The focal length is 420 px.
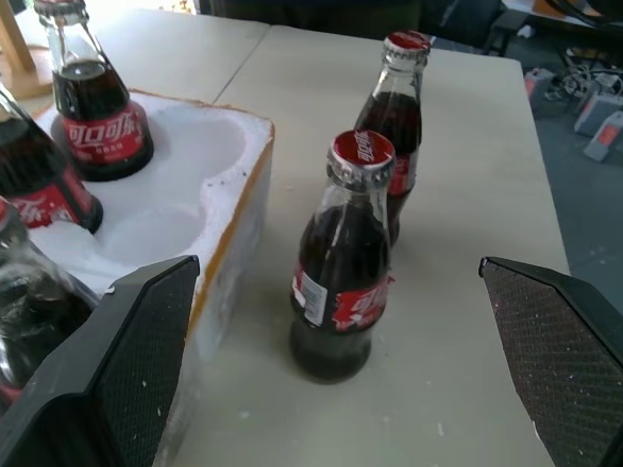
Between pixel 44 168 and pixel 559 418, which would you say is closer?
pixel 559 418

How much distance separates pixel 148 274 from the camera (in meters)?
0.083

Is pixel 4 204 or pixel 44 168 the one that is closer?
pixel 4 204

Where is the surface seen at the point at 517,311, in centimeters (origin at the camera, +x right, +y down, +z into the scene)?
(4.3, 1.6, 8.8)

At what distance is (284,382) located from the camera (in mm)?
281

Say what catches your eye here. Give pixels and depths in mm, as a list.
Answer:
- loose bottle [346,270]: 210 mm

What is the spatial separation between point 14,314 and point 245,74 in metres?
0.501

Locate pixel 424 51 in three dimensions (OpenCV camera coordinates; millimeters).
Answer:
(68, -109, 252)

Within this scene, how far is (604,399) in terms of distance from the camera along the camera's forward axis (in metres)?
0.063

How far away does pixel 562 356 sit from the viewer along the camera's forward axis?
73mm

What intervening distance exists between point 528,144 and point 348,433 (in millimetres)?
409

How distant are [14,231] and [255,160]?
168 millimetres

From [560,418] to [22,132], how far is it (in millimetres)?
263

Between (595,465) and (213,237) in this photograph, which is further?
(213,237)

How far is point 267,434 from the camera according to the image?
258mm

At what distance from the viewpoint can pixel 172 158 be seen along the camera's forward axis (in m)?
0.319

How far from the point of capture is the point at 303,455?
252 mm

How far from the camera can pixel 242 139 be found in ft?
1.000
